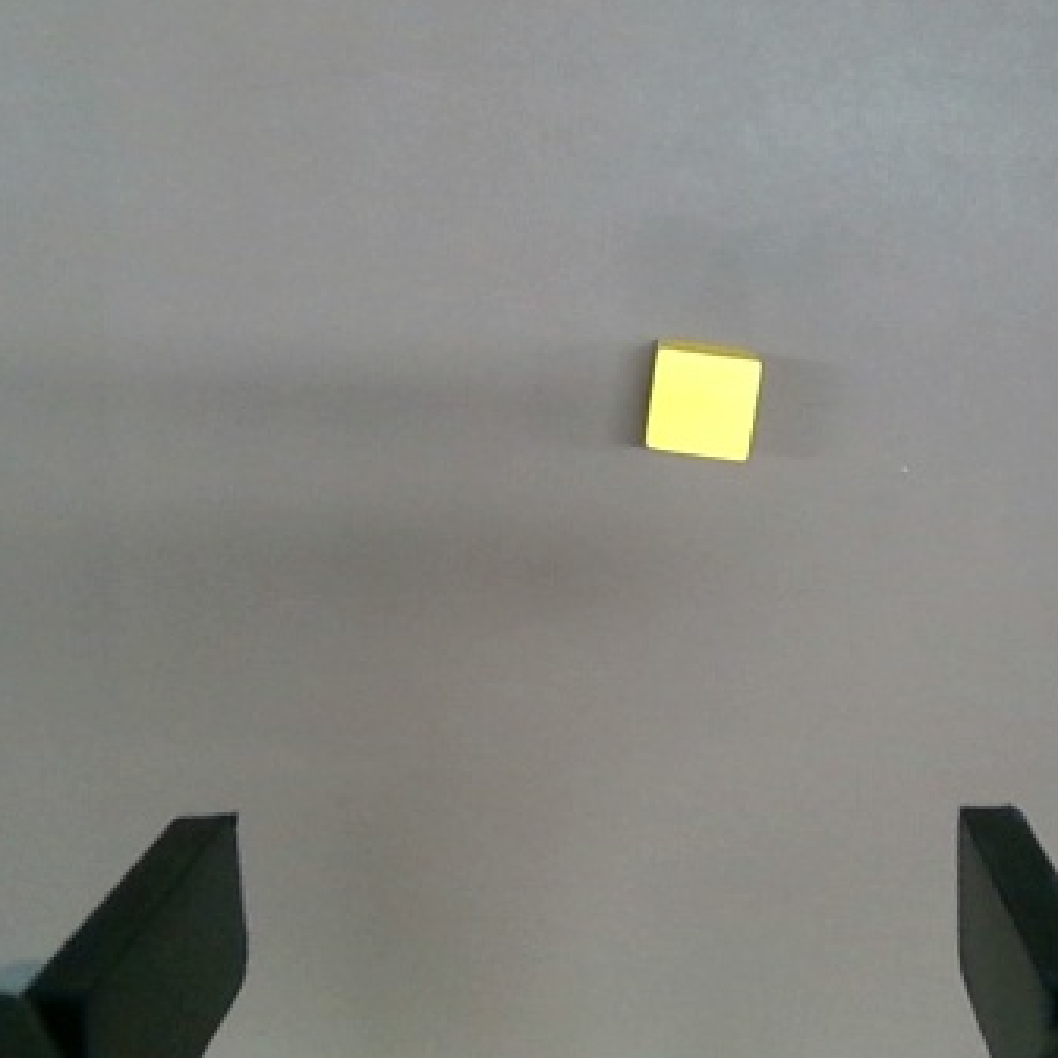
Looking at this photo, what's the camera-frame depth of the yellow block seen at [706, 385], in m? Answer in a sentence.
Measured from the camera, the yellow block seen at [706, 385] is 0.581 m away.
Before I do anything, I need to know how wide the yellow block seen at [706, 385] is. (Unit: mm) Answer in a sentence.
A grasp on the yellow block seen at [706, 385] requires a jaw opening of about 51 mm.
